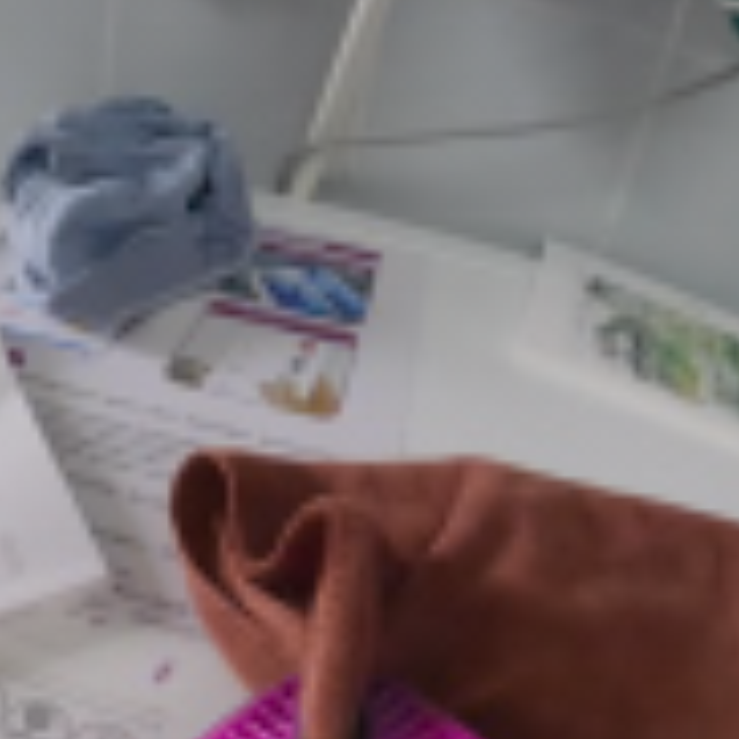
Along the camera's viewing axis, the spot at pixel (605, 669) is 19.8 centimetres out.
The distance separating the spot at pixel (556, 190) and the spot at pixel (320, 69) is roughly 19.2 centimetres.
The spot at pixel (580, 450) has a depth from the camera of 32.8 centimetres.
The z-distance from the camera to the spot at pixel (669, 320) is 45.0 centimetres.
